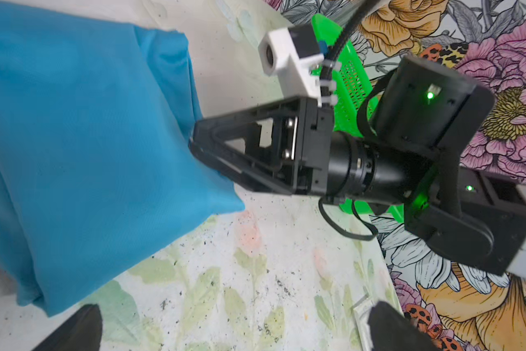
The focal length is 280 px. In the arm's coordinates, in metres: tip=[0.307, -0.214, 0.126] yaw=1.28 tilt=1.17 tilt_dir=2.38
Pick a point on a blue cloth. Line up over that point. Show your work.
Blue cloth: at (70, 97)
Where the gripper would land: (91, 321)
Gap right in the image ≈ -0.050 m
Gap up in the image ≈ 0.127 m
Image right, in the arm's axes = (cos(yaw), sin(yaw)) = (cos(1.28), sin(1.28)) = (0.287, 0.958)
Image up, in the arm's axes = (-sin(yaw), cos(yaw)) = (-0.958, 0.287)
Move = gap right × image right + gap up × image up = -0.050 × (0.287, 0.958) + 0.127 × (-0.958, 0.287) = (-0.136, -0.011) m
New position = tip + move = (0.307, -0.214) + (-0.136, -0.011) = (0.171, -0.225) m
Distance to move = √((-0.136)² + (-0.011)²) = 0.136 m
Lined up already (within 0.02 m)? 0.136 ≥ 0.02, so no
